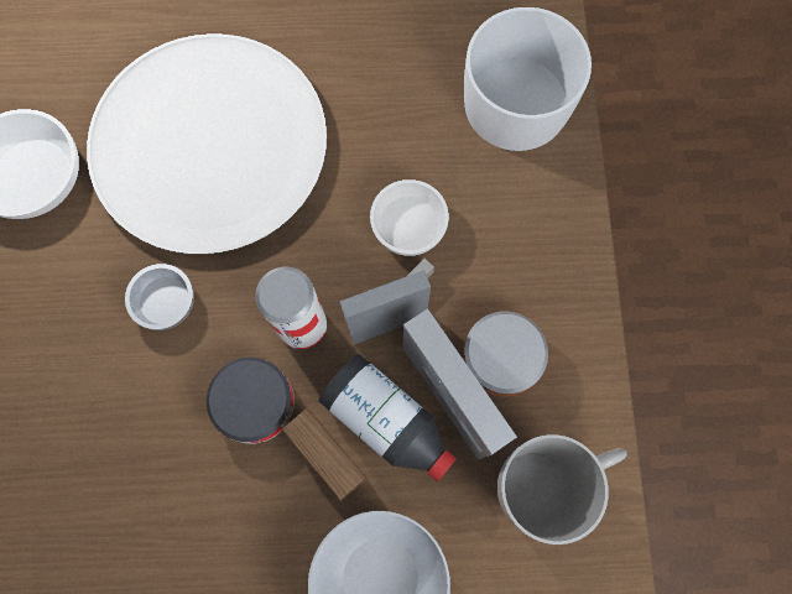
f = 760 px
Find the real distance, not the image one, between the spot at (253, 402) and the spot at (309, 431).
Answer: 7cm
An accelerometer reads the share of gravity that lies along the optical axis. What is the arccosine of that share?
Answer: 14 degrees
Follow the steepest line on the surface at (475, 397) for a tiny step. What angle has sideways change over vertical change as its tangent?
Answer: 90 degrees
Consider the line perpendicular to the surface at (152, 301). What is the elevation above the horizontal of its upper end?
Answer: 90 degrees
